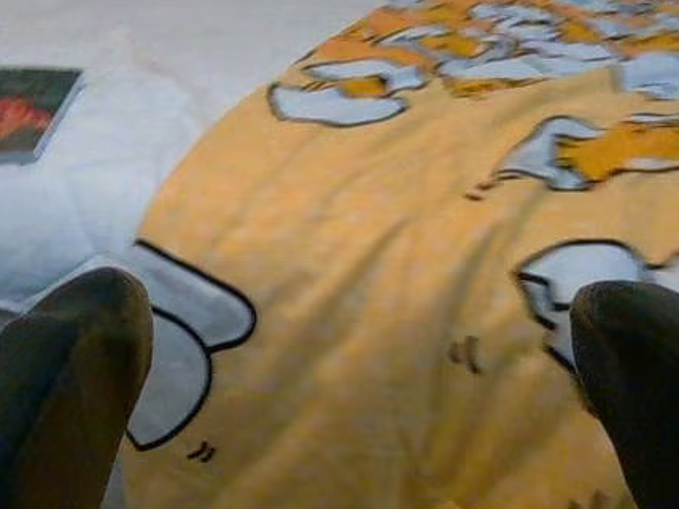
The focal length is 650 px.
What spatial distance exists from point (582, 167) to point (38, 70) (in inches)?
22.26

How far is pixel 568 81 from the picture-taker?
28.00 inches

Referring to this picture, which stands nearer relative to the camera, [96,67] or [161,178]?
[161,178]

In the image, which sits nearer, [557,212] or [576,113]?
[557,212]

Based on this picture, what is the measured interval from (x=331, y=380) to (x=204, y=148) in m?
0.234

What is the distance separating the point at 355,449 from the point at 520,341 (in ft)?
0.441

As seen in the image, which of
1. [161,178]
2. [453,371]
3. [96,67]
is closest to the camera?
[453,371]

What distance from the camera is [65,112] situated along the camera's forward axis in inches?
24.04

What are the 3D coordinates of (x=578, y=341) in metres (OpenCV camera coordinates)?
(0.038, 0.014, 0.104)

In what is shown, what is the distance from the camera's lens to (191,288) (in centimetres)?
45.8

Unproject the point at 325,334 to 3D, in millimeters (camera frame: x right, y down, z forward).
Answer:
(-10, 55, 439)

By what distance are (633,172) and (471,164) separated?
0.126 metres

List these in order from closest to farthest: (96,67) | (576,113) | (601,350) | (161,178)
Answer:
(601,350)
(161,178)
(576,113)
(96,67)

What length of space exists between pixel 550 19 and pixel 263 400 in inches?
33.99

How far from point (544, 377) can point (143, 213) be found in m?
0.312

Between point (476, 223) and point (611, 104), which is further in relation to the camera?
point (611, 104)

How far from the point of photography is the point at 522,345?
42.1 centimetres

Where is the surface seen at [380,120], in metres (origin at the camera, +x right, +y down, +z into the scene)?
(0.038, -0.125, 0.599)

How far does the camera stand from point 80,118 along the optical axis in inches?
23.74

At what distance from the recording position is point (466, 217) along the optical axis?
1.530 ft

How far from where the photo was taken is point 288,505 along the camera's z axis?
1.535 feet

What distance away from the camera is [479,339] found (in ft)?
1.401

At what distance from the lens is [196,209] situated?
0.485m
